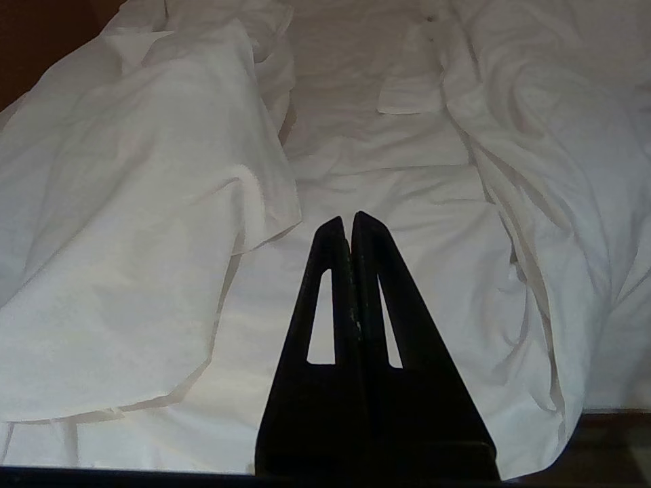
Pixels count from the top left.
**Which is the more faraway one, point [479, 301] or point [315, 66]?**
Point [315, 66].

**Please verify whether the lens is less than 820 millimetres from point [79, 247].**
Yes.

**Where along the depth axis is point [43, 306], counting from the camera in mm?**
340 millimetres.

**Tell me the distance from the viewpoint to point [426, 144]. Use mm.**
488 millimetres.

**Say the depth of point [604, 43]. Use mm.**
593 millimetres.

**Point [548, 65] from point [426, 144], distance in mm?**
160 millimetres.

